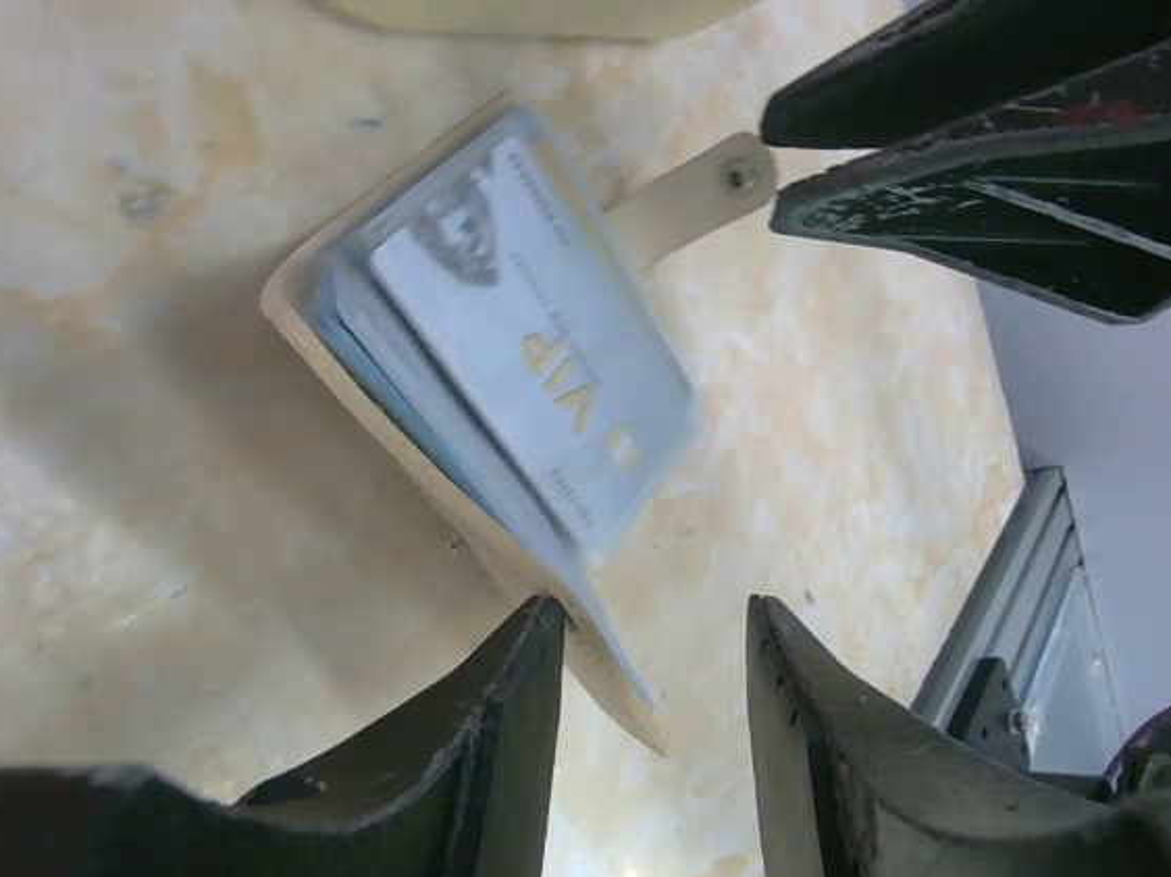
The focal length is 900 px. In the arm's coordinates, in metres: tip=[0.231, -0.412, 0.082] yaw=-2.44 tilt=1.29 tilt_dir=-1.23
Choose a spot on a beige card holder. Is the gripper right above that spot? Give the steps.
Beige card holder: pixel (718, 188)
Going straight down, the gripper lands at: (403, 640)
Error right in the image: about 0.071 m
Error up in the image: about 0.132 m
Image right, in the arm's axes = (cos(yaw), sin(yaw)) = (cos(-2.44), sin(-2.44)) = (-0.764, -0.645)
Image up, in the arm's axes = (-sin(yaw), cos(yaw)) = (0.645, -0.764)
Move = error right * image right + error up * image up = 0.071 * (-0.764, -0.645) + 0.132 * (0.645, -0.764) = (0.031, -0.147) m
Goal = tip + move = (0.231, -0.412) + (0.031, -0.147) = (0.262, -0.559) m
Distance to move = sqrt(0.031^2 + (-0.147)^2) = 0.150 m
Lined up (within 0.02 m)? 0.150 >= 0.02, so no
